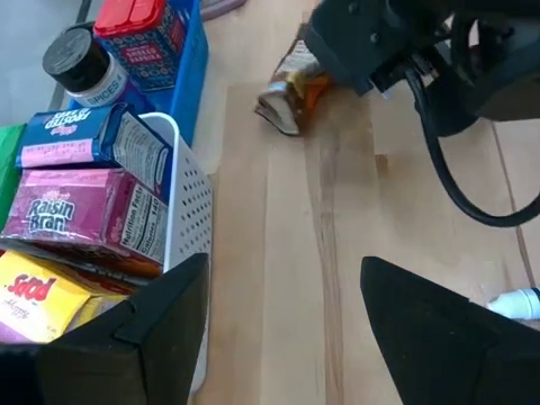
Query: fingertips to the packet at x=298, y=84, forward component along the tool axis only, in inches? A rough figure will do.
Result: 8in
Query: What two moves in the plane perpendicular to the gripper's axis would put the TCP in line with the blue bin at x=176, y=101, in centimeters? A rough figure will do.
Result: left: 7cm, then up: 3cm
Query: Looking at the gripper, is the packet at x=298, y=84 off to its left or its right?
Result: right
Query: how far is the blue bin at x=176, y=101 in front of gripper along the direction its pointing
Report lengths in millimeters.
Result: 209mm
